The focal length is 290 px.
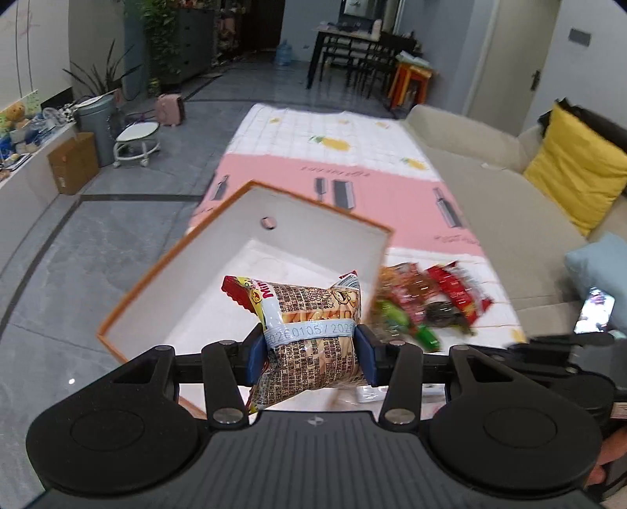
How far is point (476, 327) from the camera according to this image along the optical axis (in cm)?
41.4

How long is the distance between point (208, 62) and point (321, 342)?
4080 millimetres

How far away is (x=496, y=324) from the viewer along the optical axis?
0.422 m

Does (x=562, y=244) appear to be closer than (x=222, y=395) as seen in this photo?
No

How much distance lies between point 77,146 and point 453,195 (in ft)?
5.470

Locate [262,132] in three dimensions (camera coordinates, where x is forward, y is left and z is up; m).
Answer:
(0.798, 0.157, 0.387)

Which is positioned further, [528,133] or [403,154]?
[528,133]

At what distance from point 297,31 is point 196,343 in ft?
16.352

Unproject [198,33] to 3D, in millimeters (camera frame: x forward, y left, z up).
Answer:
(2312, 1306, 2562)

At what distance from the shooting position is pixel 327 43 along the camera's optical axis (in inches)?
109.40

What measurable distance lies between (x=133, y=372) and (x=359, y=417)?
0.227ft

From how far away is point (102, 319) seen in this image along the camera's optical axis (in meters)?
0.726

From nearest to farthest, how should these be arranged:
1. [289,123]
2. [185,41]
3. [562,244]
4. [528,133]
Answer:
[562,244], [289,123], [528,133], [185,41]

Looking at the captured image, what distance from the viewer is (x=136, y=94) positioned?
6.775 ft

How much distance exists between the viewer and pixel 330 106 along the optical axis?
8.158 feet

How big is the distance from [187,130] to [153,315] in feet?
6.022

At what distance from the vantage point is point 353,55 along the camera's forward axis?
3201 millimetres

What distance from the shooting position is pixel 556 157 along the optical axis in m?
0.804

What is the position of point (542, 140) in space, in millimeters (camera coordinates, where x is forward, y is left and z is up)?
(977, -1070, 577)

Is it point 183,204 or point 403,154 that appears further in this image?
point 183,204

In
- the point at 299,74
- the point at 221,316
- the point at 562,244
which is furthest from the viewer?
the point at 299,74

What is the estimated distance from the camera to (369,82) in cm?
340.6

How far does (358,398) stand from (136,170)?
1541 mm
